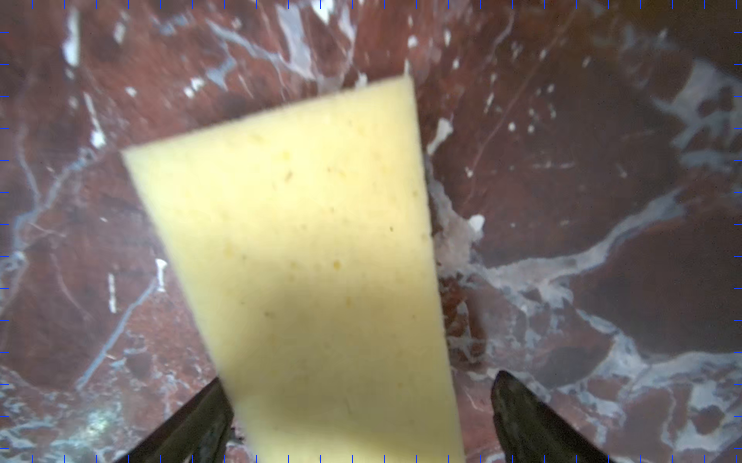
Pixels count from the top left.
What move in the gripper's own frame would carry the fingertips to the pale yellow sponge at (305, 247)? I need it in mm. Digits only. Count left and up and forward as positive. [+13, +54, -3]
